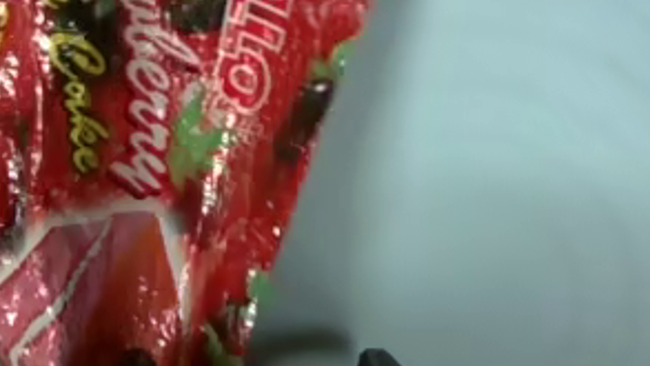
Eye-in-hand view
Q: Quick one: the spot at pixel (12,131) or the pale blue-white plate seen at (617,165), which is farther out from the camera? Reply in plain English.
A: The pale blue-white plate seen at (617,165) lies farther out.
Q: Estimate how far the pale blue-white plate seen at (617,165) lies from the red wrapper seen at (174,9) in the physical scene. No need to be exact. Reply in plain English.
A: That's roughly 6 cm.
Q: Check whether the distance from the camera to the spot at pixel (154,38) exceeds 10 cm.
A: No
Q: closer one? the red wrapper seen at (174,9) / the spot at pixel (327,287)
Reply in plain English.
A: The red wrapper seen at (174,9), it seems.
